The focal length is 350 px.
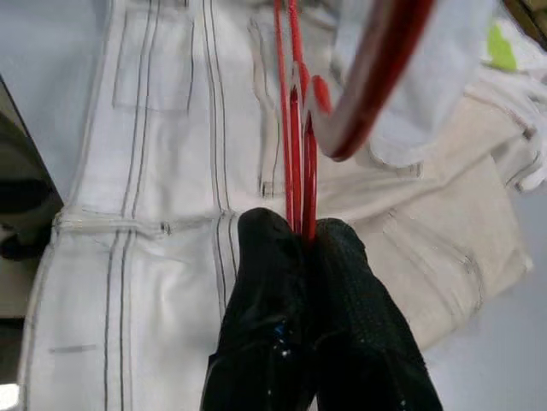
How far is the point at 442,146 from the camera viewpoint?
1.009 ft

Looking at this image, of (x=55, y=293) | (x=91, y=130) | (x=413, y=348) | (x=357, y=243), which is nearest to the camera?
(x=413, y=348)

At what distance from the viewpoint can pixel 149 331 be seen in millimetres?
154

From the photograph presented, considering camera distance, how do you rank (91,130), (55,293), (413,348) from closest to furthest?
(413,348) → (55,293) → (91,130)

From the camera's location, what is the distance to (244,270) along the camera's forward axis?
0.071m

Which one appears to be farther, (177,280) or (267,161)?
(267,161)

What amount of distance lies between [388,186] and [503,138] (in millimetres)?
177

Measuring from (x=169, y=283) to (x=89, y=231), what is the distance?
5.9 centimetres

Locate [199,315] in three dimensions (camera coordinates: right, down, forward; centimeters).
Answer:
(-3.4, 5.4, 16.5)

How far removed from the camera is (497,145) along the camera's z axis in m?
0.335

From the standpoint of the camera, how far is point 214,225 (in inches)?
8.48

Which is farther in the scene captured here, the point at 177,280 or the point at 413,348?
the point at 177,280

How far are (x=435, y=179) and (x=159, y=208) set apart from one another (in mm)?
225

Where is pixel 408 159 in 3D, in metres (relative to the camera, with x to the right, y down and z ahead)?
(0.112, -0.034, 0.274)

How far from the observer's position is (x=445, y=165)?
30.2 cm

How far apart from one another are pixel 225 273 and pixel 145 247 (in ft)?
0.158

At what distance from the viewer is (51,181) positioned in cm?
20.6

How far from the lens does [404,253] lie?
0.237 m

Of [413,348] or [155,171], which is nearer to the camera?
[413,348]

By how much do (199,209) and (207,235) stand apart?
2.3 centimetres

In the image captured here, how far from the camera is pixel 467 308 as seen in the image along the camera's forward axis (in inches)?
9.33

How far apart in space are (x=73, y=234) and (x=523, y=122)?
441mm

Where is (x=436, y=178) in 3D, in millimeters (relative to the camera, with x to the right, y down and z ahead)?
(142, -20, 292)
